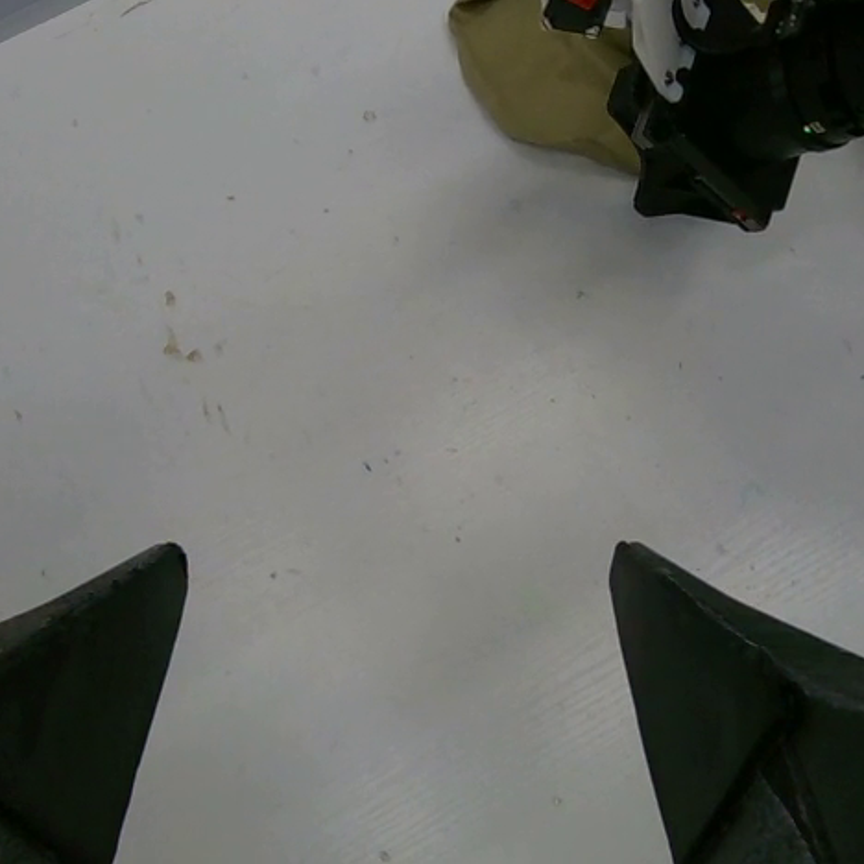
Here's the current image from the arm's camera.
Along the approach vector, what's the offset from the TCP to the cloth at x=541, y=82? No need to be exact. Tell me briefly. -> The cloth at x=541, y=82: 37 centimetres.
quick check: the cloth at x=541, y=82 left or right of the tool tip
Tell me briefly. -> From what I can see, right.
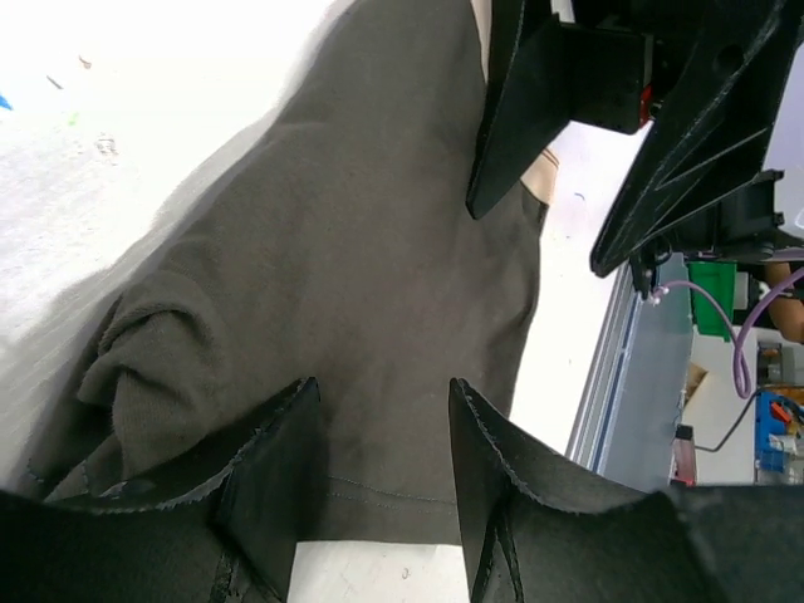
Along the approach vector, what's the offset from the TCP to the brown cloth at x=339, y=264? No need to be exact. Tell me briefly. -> The brown cloth at x=339, y=264: 3 centimetres.
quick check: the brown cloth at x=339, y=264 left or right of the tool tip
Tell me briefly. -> From what I can see, left.
